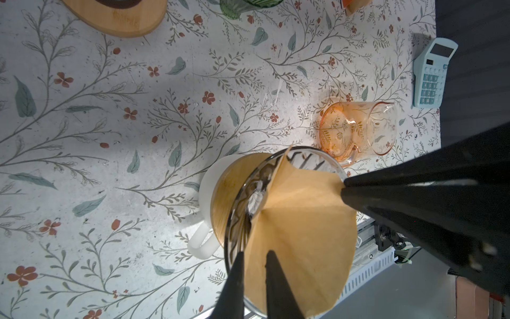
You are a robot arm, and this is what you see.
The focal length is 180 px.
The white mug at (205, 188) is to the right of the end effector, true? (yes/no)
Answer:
No.
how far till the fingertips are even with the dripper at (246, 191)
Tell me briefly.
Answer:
The dripper at (246, 191): 2.7 cm.
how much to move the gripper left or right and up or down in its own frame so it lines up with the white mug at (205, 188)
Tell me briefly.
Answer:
Move the gripper 6.0 cm left and 4.4 cm down.
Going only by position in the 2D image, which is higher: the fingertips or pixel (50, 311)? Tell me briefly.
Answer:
In the 2D image, the fingertips appear higher than pixel (50, 311).
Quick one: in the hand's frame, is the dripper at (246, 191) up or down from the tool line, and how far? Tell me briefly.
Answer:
2.3 cm up in the tool frame.
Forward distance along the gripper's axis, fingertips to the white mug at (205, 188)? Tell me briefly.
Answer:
The white mug at (205, 188) is 12.7 cm ahead.
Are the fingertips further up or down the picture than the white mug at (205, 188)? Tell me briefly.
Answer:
The fingertips are further down in the picture.
